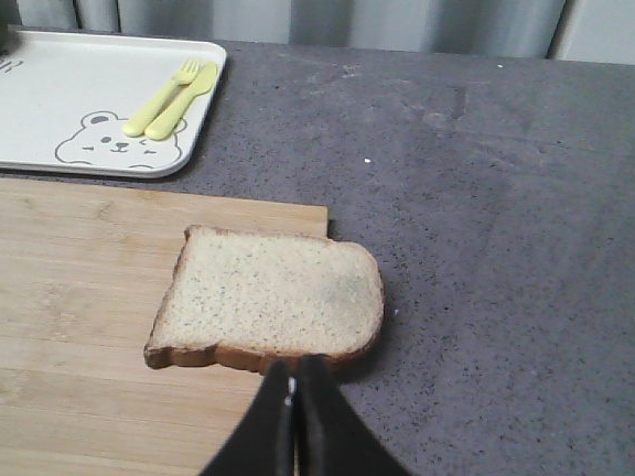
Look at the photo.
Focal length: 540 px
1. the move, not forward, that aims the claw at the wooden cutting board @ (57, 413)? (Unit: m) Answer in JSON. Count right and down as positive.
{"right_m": -0.131, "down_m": 0.116}
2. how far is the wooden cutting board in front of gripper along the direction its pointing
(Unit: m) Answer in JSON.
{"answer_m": 0.149}
